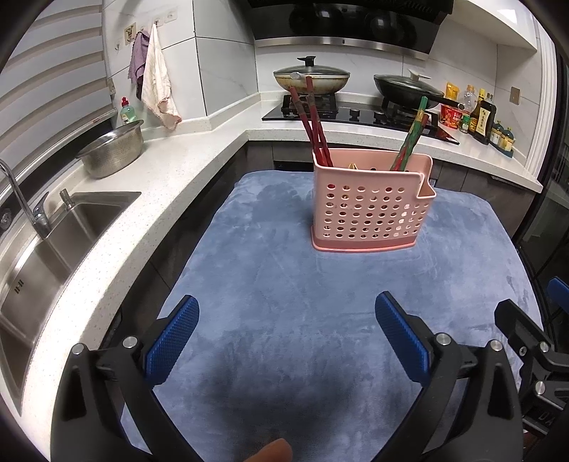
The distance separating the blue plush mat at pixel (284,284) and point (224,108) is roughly seventy-three centimetres.
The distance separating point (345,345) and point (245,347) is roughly twelve centimetres.
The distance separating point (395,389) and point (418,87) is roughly ninety-two centimetres.
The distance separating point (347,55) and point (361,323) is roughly one hundred nineteen centimetres.
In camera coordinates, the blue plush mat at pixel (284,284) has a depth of thirty centimetres.
